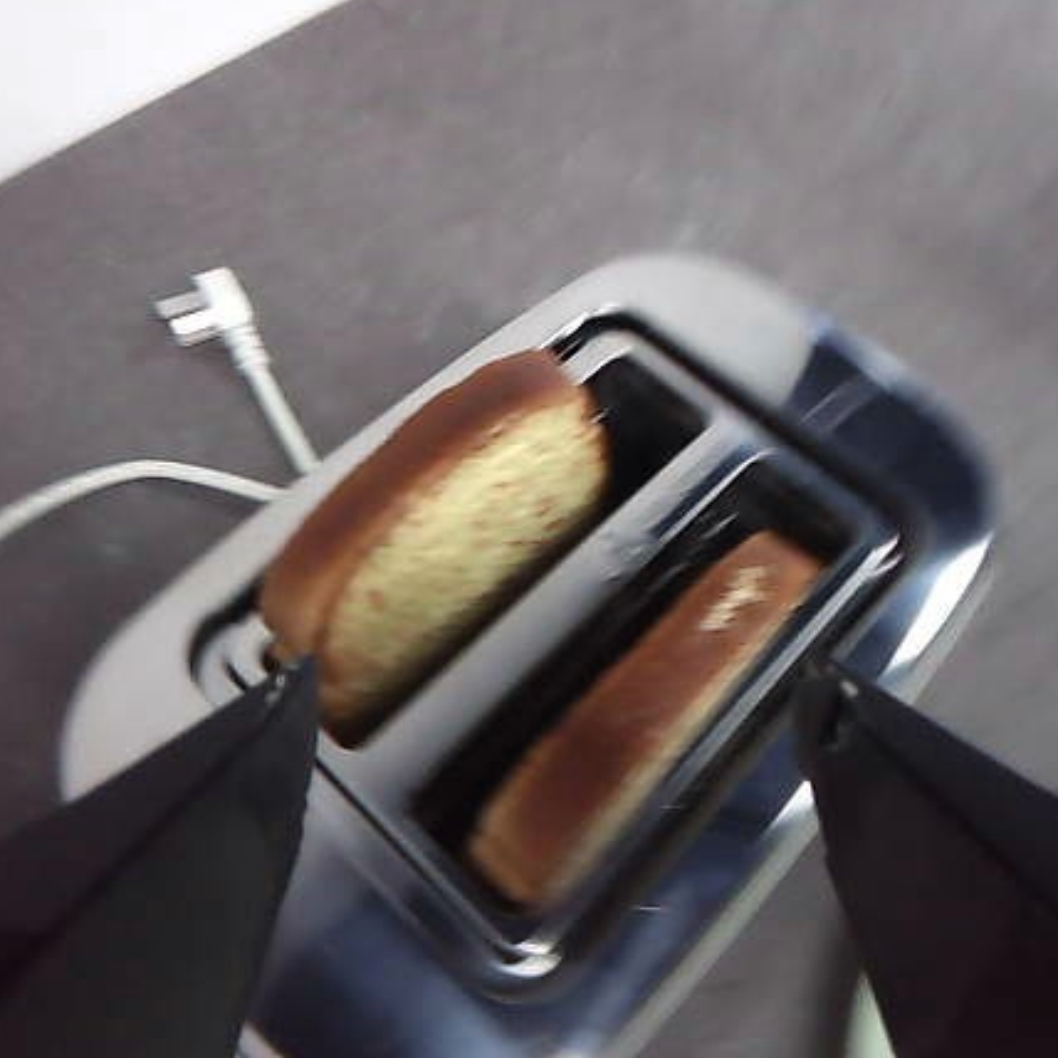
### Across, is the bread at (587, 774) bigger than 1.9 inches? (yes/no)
No

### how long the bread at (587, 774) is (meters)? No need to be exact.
0.11 meters

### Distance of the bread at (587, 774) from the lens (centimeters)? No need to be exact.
25 centimeters

